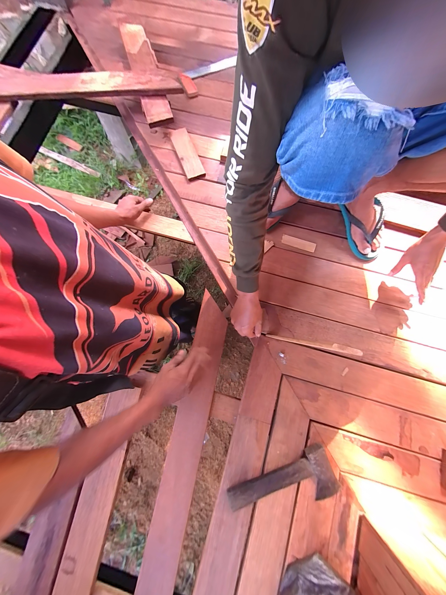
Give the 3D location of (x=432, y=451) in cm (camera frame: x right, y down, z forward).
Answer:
(53.1, 39.1, 47.9)

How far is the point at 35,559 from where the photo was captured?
0.449 metres

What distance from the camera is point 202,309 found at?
1.854ft

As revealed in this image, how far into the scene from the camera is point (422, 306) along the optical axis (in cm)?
55.5

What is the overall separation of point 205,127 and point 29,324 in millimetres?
846

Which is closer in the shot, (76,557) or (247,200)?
(247,200)

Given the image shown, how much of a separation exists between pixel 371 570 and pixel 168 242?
1601mm

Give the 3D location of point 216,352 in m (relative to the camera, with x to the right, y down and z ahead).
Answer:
(-0.018, 0.154, 0.532)

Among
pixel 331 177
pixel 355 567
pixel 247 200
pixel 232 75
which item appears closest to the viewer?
pixel 331 177

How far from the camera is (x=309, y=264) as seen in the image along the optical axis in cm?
59.0

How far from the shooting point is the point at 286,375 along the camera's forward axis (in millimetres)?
529

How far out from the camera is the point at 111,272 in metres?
0.290

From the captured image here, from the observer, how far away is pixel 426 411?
49.9cm

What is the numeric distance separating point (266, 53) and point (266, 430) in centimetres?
68.1

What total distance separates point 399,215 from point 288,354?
0.559 metres

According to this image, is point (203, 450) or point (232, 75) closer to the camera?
point (232, 75)

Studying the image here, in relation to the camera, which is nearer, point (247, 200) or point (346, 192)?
point (346, 192)

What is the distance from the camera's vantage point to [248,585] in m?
0.423

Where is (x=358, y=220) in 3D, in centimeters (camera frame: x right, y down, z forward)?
(39.7, -22.5, 55.2)

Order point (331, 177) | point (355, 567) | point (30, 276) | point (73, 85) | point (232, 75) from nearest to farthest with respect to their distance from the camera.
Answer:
point (30, 276) → point (331, 177) → point (355, 567) → point (73, 85) → point (232, 75)

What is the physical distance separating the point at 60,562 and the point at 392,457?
84.2cm

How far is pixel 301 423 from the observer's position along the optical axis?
1.638 ft

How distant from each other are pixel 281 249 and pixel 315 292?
16.9cm
